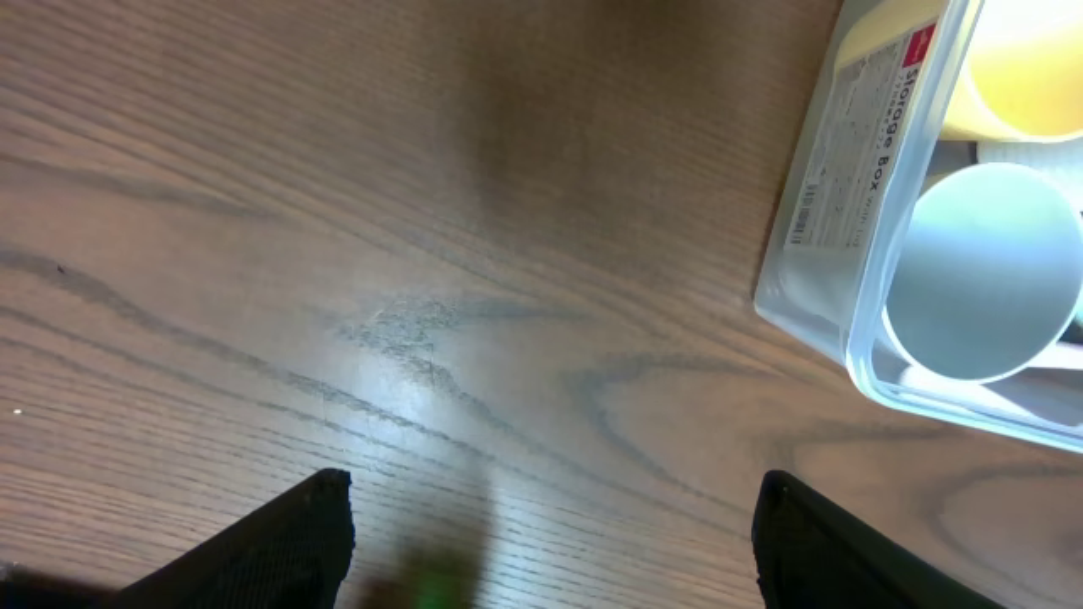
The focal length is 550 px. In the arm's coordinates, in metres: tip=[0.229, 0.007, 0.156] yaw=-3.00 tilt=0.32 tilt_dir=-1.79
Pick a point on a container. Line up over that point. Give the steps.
Container: pixel (901, 41)
Where the gripper would land: (501, 321)
Gap right in the picture ≈ 0.132 m
Gap up in the picture ≈ 0.110 m
Picture right, in the arm's axes = (cos(yaw), sin(yaw)) = (cos(-3.00), sin(-3.00)) = (-0.990, -0.141)
Picture up, in the arm's axes = (-sin(yaw), cos(yaw)) = (0.141, -0.990)
Move = gap right · picture right + gap up · picture up = 0.132 · (-0.990, -0.141) + 0.110 · (0.141, -0.990) = (-0.115, -0.128) m
Target = tip + move = (0.229, 0.007) + (-0.115, -0.128) = (0.114, -0.121) m
Length of the move = √((-0.115)² + (-0.128)²) = 0.172 m
Lined up to begin with (within 0.02 m)? 0.172 ≥ 0.02, so no
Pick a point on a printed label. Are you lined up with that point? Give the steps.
Printed label: pixel (852, 161)
Where the gripper would land: (501, 321)
Gap right in the picture ≈ 0.124 m
Gap up in the picture ≈ 0.071 m
Picture right, in the arm's axes = (cos(yaw), sin(yaw)) = (cos(-3.00), sin(-3.00)) = (-0.990, -0.141)
Picture up, in the arm's axes = (-sin(yaw), cos(yaw)) = (0.141, -0.990)
Move = gap right · picture right + gap up · picture up = 0.124 · (-0.990, -0.141) + 0.071 · (0.141, -0.990) = (-0.113, -0.088) m
Target = tip + move = (0.229, 0.007) + (-0.113, -0.088) = (0.116, -0.081) m
Length of the move = √((-0.113)² + (-0.088)²) = 0.143 m
Lined up (within 0.02 m)? 0.143 ≥ 0.02, so no
